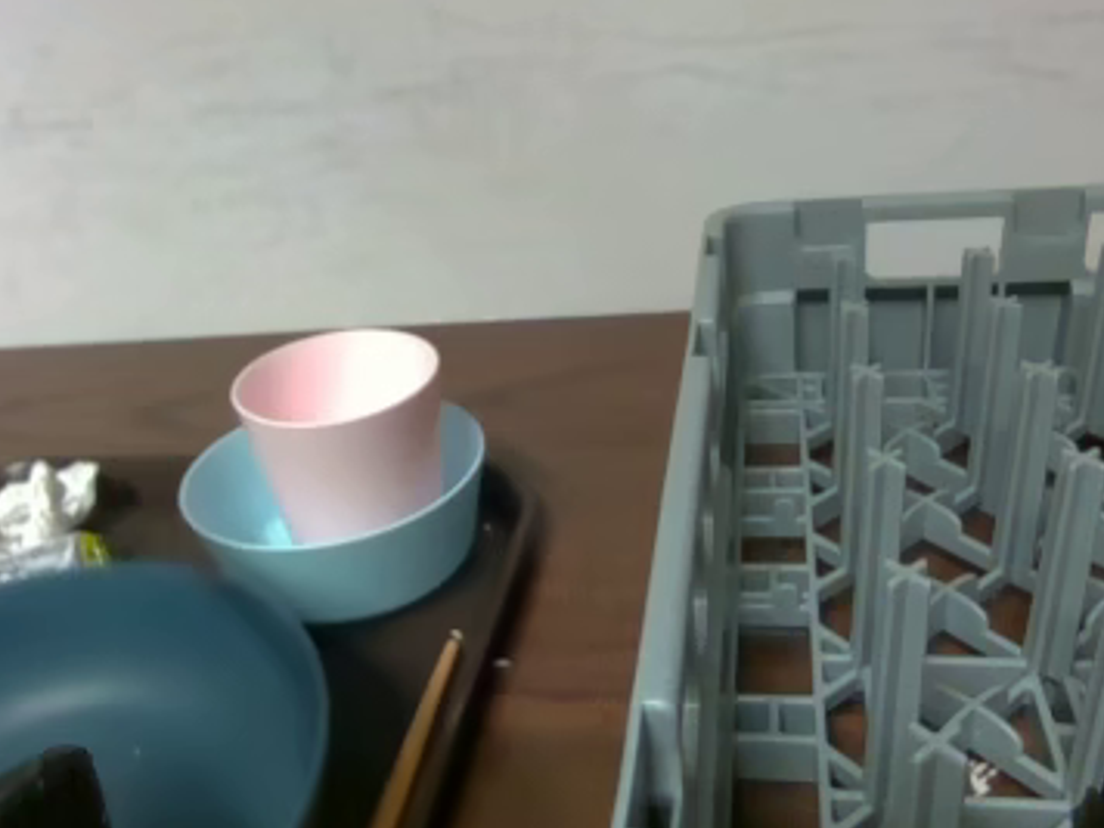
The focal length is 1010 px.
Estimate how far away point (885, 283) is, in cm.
46.4
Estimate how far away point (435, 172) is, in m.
0.585
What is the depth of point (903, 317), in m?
0.470
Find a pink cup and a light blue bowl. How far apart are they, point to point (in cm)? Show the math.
Pink cup: pixel (358, 482), depth ≈ 35.5 cm
Light blue bowl: pixel (351, 578), depth ≈ 36.0 cm
Gap across the image ≈ 3.5 cm
Depth gap = 36.0 − 35.5 = 0.5 cm
Straight-line distance = √(gap across the image² + depth gap²) = √(3.5² + 0.5²) = 3.5 cm
